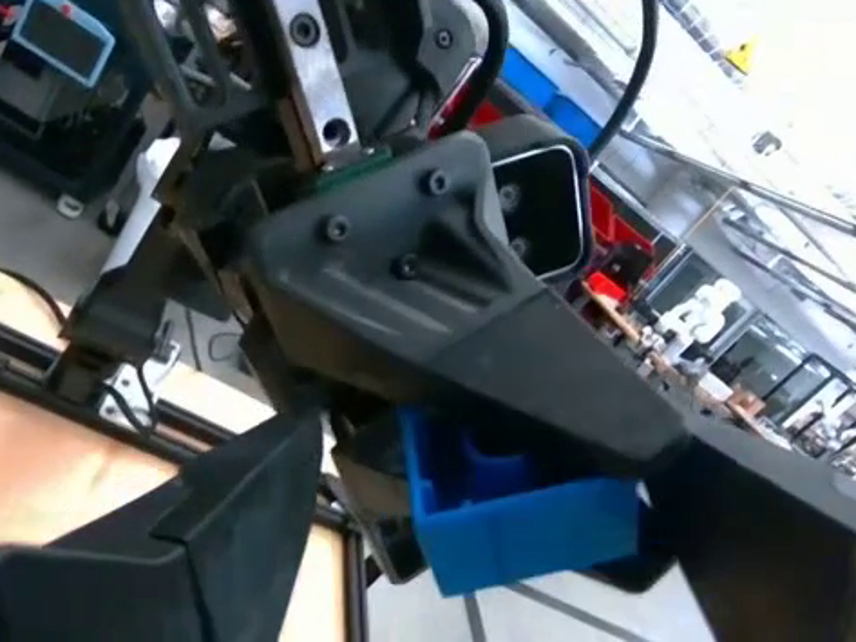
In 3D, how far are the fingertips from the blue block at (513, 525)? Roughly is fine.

about 2 centimetres

